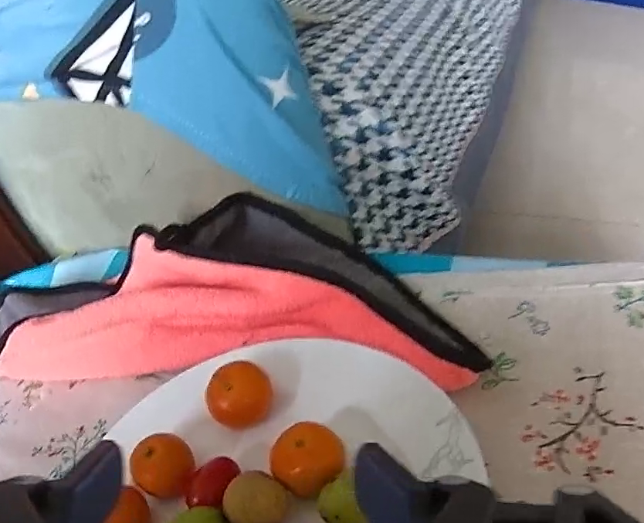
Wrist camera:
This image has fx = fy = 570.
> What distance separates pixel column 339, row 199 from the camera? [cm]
approximately 40 cm
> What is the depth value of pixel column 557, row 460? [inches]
approximately 9 in
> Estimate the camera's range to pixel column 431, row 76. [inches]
approximately 24 in
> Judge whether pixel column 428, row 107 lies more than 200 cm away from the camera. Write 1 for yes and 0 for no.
0
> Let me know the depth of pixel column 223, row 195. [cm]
approximately 39 cm
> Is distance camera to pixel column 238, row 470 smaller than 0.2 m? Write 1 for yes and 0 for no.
0
